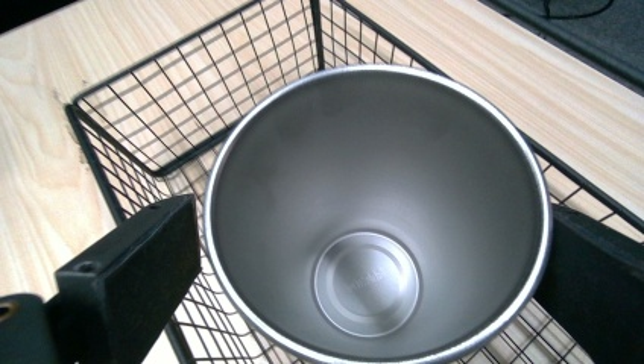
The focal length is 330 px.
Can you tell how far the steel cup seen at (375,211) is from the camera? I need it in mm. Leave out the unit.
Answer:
131
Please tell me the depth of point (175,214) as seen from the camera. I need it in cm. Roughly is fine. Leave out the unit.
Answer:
8
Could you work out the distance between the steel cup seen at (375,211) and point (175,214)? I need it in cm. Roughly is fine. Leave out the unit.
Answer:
8
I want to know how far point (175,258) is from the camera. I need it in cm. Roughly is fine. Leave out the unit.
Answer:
8
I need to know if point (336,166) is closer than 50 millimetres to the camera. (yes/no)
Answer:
No.
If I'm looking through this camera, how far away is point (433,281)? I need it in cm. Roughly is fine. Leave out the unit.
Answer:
11
